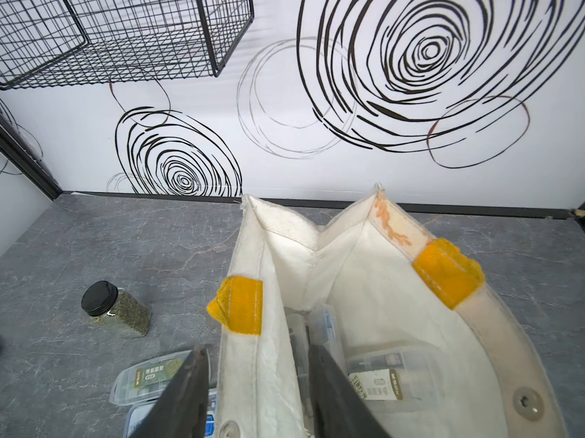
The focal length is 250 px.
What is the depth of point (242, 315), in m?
0.182
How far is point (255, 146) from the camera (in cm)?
48.9
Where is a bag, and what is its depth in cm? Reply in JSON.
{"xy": [406, 291], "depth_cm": 22.4}
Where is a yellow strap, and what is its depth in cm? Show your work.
Location: (235, 307)
Edges: (209, 303), (261, 306)
Apparent size = sqrt((261 - 209)^2 + (306 - 303)^2) = 52 px
True size ≈ 4.0 cm
Distance = focal length * true size / apparent size = 250 * 4.0 / 52 = 19.2 cm
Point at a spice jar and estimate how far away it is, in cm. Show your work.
Location: (118, 314)
Edges: (83, 294), (148, 325)
Apparent size = sqrt((148 - 83)^2 + (325 - 294)^2) = 72 px
True size ≈ 10.5 cm
Distance = focal length * true size / apparent size = 250 * 10.5 / 72 = 36.5 cm
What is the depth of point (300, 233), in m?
0.209
